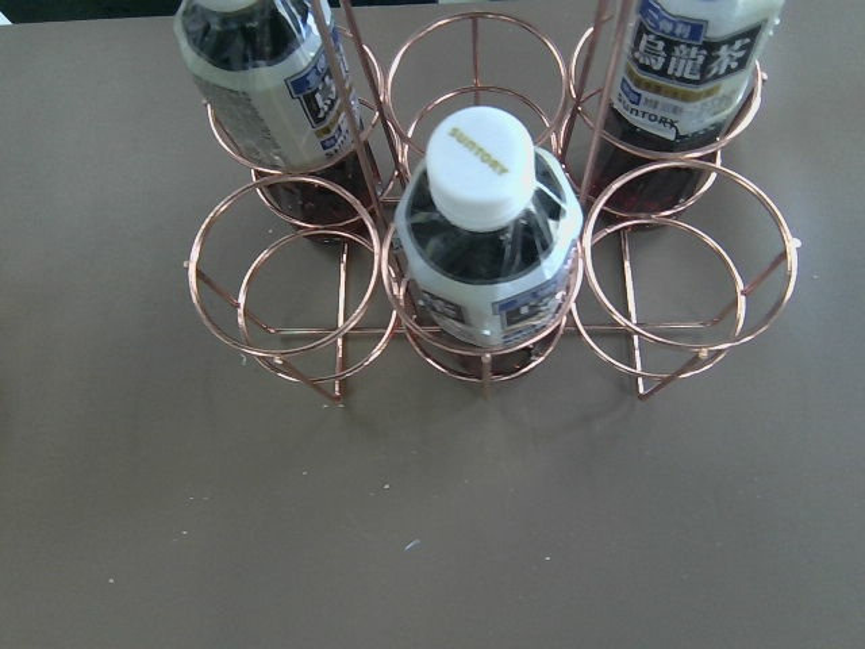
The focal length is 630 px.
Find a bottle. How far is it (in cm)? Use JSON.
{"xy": [488, 217], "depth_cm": 17.6}
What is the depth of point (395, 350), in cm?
38.4
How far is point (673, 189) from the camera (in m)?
0.33
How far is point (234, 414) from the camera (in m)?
0.38
